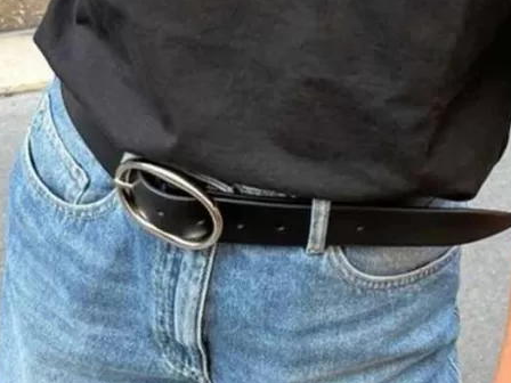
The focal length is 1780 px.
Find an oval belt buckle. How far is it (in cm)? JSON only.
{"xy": [179, 186], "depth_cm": 135.6}
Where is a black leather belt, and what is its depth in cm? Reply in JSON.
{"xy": [272, 213], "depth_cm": 135.9}
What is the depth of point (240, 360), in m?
1.45
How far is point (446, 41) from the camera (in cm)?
127.8
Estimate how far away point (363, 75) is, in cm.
129.7
